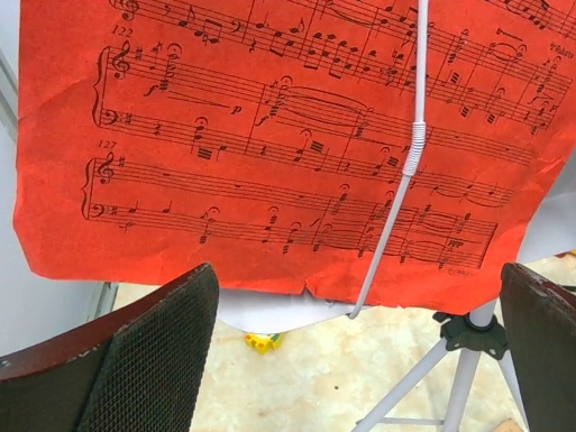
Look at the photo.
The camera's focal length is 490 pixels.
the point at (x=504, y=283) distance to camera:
5.4 inches.
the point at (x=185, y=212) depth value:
7.4 inches.
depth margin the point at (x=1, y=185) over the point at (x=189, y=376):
22.1 inches.
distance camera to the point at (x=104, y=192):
7.0 inches.
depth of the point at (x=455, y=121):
7.3 inches.
